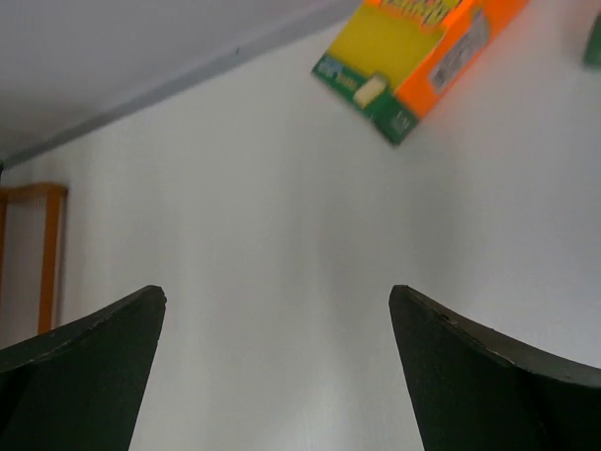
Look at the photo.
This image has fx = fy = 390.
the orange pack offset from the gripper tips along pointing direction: 177 millimeters.
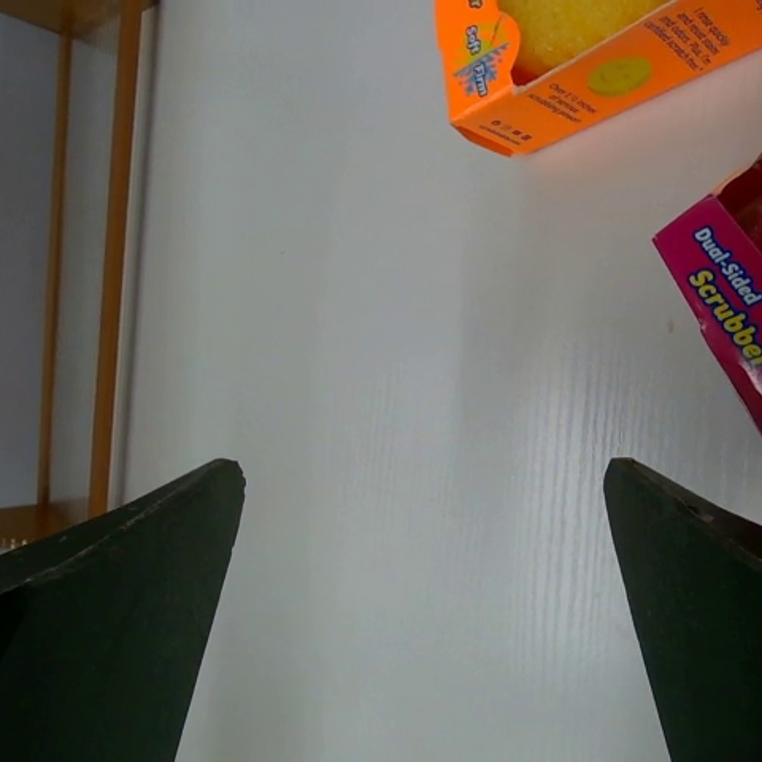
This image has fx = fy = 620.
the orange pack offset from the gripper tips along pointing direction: 102 millimeters.
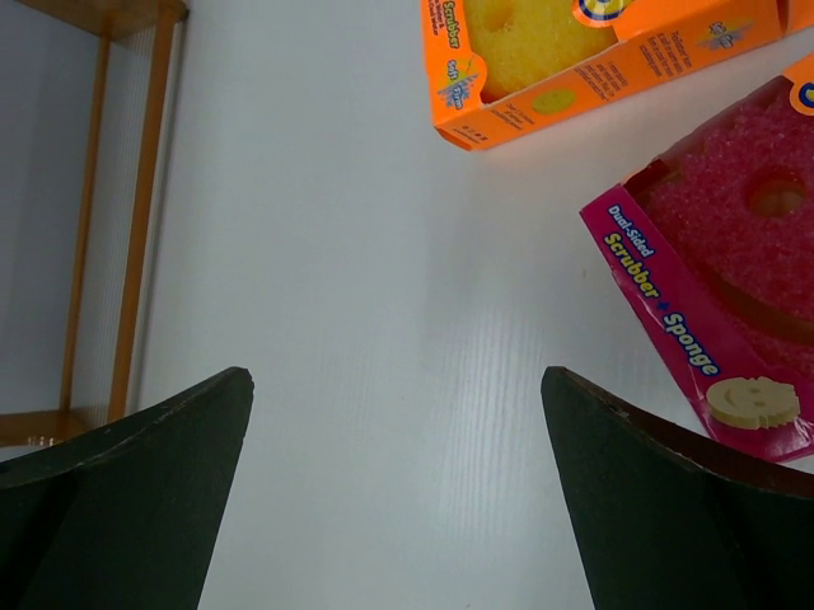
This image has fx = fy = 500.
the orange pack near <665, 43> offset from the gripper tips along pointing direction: 111 millimeters.
